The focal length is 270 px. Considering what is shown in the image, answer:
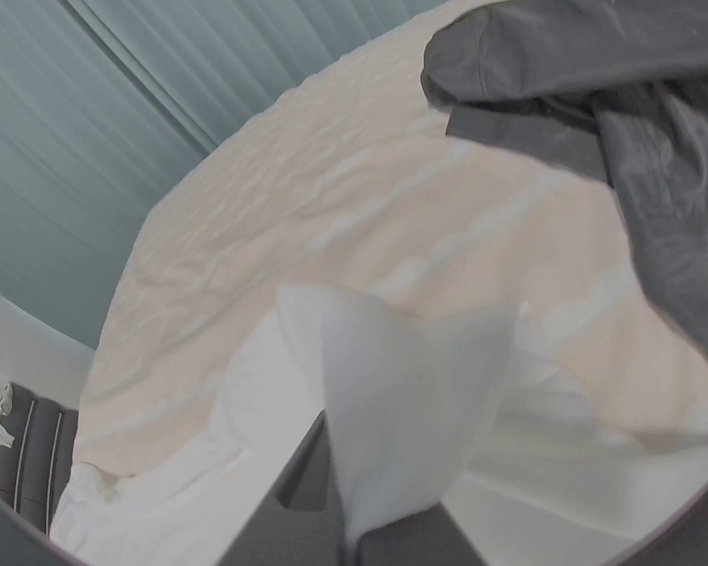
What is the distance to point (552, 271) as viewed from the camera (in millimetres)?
120

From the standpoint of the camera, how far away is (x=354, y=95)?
0.39 meters

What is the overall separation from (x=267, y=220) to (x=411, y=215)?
0.562 ft

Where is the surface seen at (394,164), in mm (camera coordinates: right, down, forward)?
(37, -105, 228)

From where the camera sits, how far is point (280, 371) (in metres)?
0.15

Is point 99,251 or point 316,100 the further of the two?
point 99,251

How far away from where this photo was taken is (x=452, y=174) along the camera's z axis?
188mm

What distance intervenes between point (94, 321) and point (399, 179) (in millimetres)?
2022

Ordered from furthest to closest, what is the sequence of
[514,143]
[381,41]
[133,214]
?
[133,214], [381,41], [514,143]

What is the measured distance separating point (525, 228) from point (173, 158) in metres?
1.28

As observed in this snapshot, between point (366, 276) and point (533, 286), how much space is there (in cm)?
9.8

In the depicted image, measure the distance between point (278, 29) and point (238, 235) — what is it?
99.7 centimetres

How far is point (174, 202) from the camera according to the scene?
0.64m

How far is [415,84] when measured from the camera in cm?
30.4

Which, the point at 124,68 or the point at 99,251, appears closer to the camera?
the point at 124,68

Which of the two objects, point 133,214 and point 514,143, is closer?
point 514,143

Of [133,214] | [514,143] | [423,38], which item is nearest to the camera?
[514,143]

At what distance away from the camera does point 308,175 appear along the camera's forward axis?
296 mm

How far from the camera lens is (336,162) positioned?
0.28m

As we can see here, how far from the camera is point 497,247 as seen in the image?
14.3 centimetres

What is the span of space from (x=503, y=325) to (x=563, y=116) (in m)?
0.16

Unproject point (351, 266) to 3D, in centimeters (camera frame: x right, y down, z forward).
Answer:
(-0.2, -1.1, 18.9)

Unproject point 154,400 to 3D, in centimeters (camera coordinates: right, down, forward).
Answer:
(-19.8, 12.2, 22.2)
